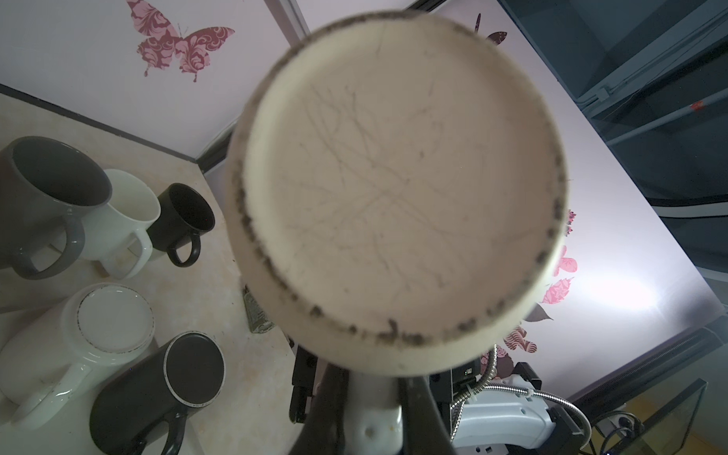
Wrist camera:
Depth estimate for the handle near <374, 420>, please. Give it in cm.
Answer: Close to 6.8 centimetres.
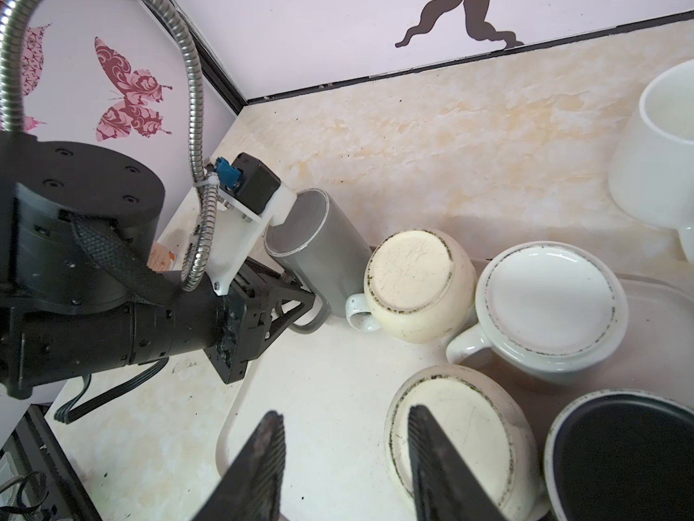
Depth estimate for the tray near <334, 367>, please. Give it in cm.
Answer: Close to 33.4 centimetres.
